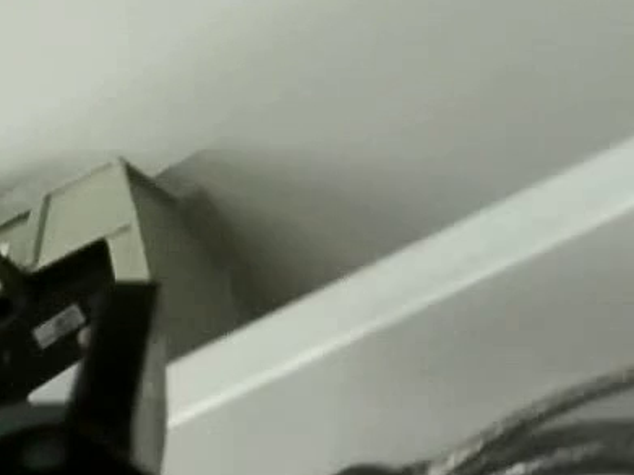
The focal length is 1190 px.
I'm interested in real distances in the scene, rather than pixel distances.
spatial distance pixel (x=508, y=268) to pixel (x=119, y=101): 409 mm
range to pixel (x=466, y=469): 226 mm
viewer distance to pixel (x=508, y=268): 202 mm
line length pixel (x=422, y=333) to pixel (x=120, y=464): 106 mm
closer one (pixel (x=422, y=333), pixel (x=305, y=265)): pixel (x=422, y=333)
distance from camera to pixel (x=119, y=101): 583 mm
